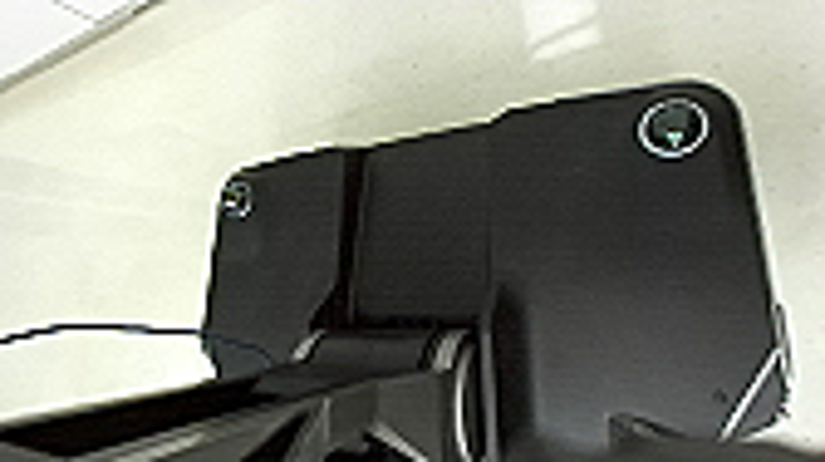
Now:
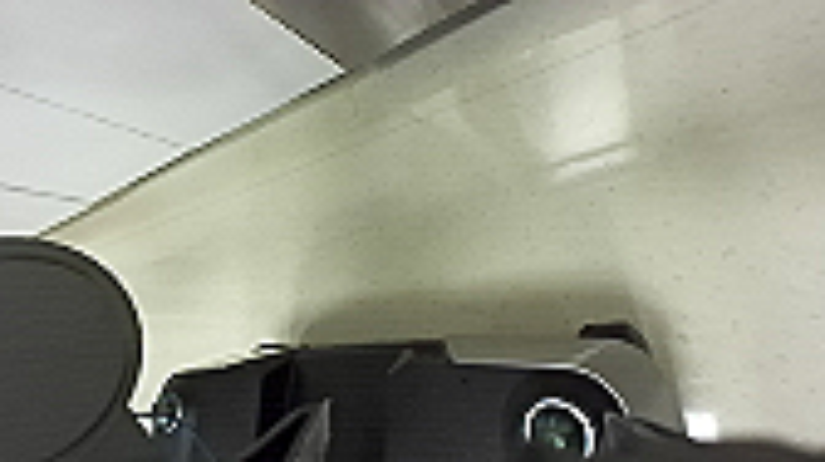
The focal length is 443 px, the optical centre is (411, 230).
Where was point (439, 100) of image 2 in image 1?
out of view
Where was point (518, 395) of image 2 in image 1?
[632, 112]
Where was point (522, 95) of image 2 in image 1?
out of view
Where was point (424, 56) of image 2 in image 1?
out of view
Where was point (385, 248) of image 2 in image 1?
[432, 86]
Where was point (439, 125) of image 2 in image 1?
out of view
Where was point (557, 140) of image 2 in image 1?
out of view
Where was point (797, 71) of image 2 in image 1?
out of view
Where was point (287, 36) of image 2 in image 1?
out of view
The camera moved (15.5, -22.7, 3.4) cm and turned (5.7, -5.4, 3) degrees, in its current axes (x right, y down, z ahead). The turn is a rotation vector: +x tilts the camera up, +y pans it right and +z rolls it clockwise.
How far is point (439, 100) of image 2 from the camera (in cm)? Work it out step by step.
Match in image 1: out of view, so can't triangulate
Depth by eye ≈ 80.5 cm
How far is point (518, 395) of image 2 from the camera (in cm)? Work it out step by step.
Match in image 1: (632, 112)
Lens distortion: small
Without the rotation = (632, 112) rotated by (-5.7, 5.4, -3) degrees = (675, 141)
Disparity in y = 141 − 395 = -254 px
Pixels from centre = 141 − 230 = -89 px
Depth = (focal length × move down − pixels from centre × move ahead) ÷ disparity = (443 × (-22.7) − (-89) × 3.4) ÷ (-254) = (-10056.1 − (-302.6)) ÷ (-254) = -9753.5 ÷ (-254) = 38.4 cm
